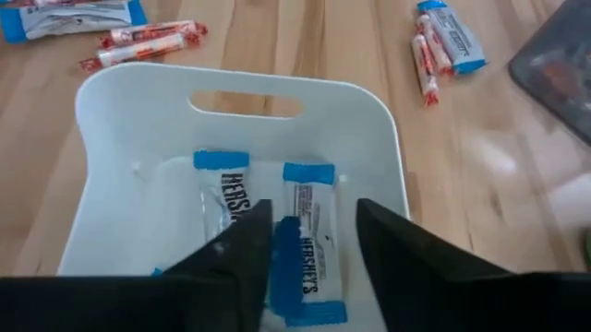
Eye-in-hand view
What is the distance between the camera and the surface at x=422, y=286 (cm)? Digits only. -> 6.6
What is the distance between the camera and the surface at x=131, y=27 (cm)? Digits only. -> 23.0
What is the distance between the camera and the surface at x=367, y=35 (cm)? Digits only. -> 27.9
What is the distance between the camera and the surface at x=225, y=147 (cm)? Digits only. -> 18.4
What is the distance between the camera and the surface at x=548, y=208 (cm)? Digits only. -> 22.7
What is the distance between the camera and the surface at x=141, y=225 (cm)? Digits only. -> 17.2
